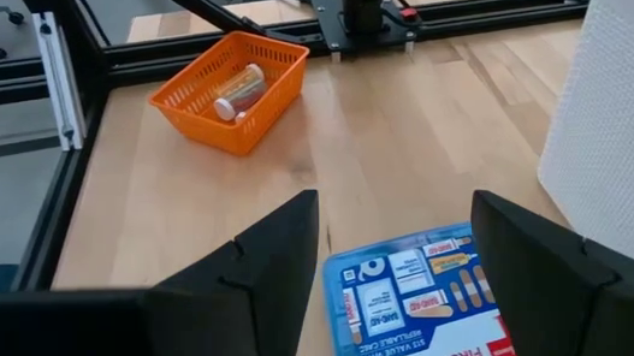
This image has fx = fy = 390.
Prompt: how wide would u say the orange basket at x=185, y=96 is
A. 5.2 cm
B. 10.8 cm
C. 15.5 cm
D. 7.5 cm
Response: C

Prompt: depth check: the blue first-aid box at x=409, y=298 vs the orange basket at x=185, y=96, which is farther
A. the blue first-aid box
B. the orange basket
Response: B

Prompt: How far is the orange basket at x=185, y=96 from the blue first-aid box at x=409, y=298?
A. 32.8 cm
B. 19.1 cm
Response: A

